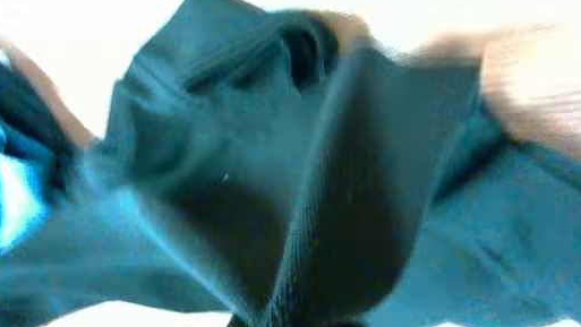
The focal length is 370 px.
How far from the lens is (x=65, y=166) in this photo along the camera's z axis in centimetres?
40.6

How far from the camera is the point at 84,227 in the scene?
321 mm

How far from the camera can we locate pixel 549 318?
17.9 centimetres

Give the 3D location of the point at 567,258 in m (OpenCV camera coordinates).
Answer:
(0.123, 0.042, 0.164)

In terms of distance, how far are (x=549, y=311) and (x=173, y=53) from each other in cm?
27.1

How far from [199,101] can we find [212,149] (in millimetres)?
38

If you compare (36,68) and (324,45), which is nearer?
(324,45)

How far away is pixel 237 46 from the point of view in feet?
0.750

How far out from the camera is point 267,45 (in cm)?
22.0

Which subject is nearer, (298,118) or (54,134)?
(298,118)

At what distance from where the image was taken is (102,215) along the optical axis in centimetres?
31.0

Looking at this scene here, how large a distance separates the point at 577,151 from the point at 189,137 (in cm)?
23.6

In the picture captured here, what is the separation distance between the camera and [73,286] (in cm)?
33.6

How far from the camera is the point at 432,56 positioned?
0.595ft

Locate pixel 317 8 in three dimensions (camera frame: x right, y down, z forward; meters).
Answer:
(0.015, -0.087, 0.208)

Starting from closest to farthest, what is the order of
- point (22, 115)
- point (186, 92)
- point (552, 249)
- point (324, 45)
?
1. point (552, 249)
2. point (324, 45)
3. point (186, 92)
4. point (22, 115)

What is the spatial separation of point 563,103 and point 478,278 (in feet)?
0.300

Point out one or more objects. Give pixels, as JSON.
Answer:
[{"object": "fabric", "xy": [306, 195]}]
